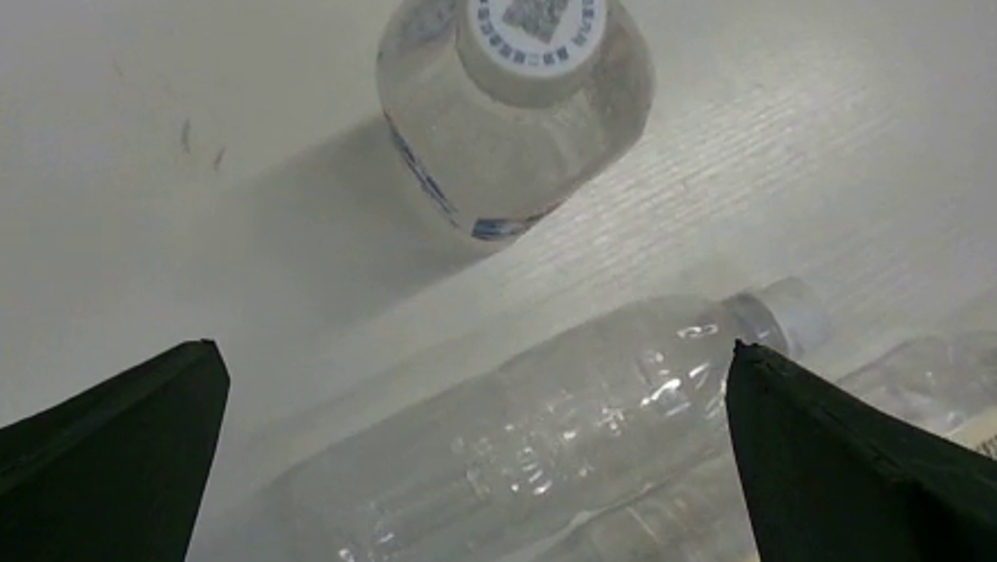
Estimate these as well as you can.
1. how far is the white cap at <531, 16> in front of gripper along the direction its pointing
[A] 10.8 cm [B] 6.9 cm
[B] 6.9 cm
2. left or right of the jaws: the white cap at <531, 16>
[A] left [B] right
[B] right
